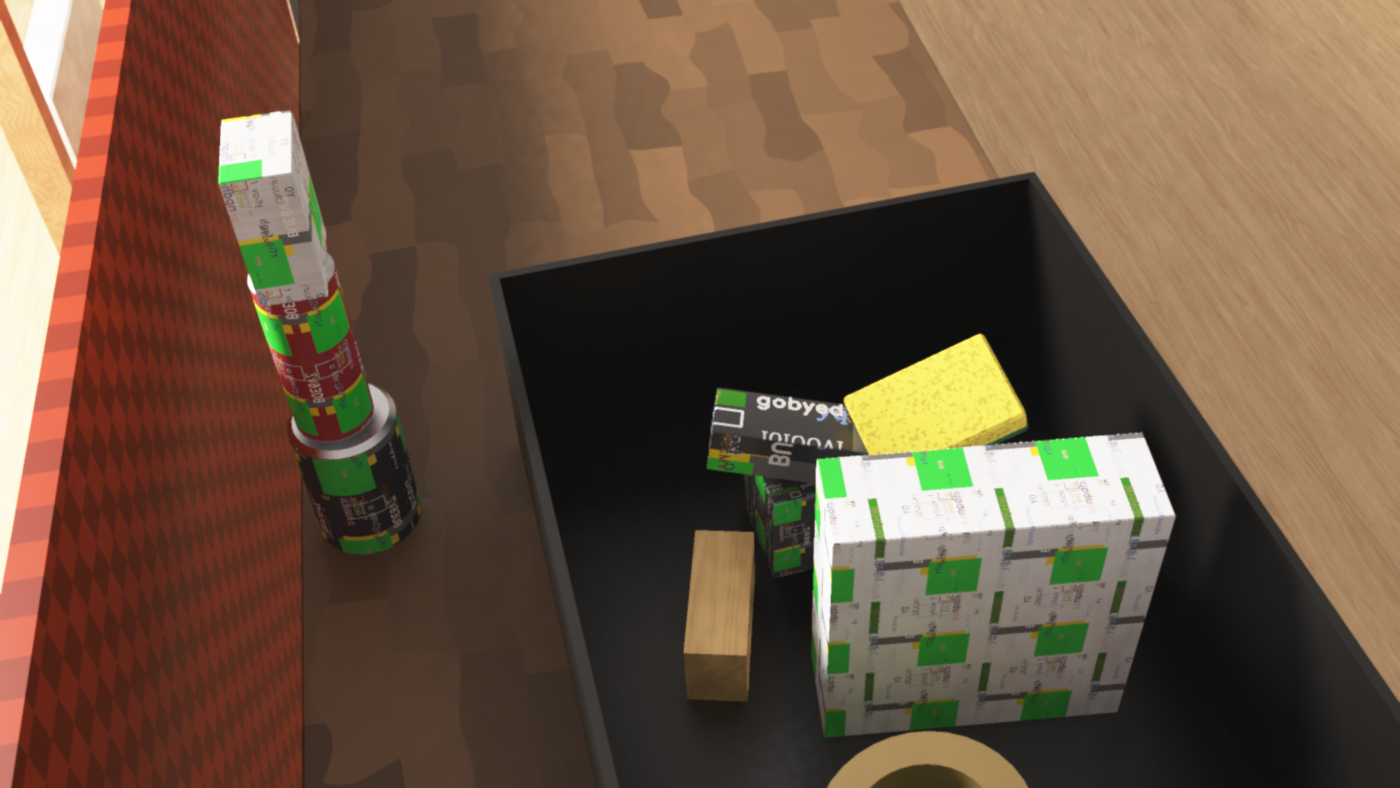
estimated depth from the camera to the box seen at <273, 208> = 83.4 cm
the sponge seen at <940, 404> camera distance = 91.9 cm
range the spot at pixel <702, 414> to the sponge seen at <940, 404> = 26.6 cm
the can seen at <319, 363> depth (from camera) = 93.1 cm
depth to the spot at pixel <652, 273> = 103.6 cm
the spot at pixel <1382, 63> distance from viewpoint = 252.0 cm
